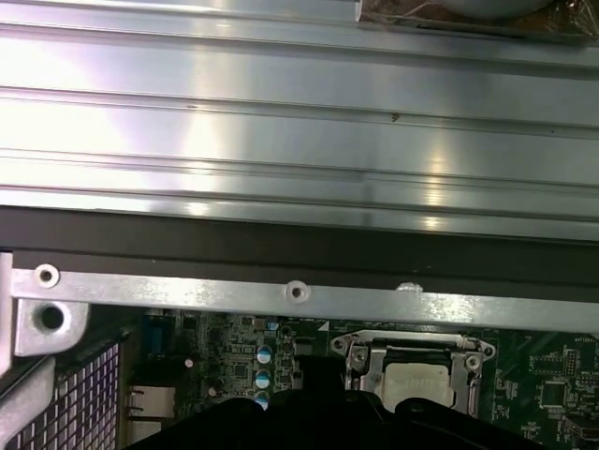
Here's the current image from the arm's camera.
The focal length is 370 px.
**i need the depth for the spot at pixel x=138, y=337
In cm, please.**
20.9 cm

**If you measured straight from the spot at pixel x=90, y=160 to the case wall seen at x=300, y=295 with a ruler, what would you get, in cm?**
22.7 cm

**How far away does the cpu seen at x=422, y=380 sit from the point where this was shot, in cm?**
22.4 cm

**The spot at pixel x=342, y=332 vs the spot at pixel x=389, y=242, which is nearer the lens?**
The spot at pixel x=389, y=242

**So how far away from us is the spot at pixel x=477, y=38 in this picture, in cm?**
25.1 cm

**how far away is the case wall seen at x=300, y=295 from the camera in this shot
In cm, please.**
7.6 cm

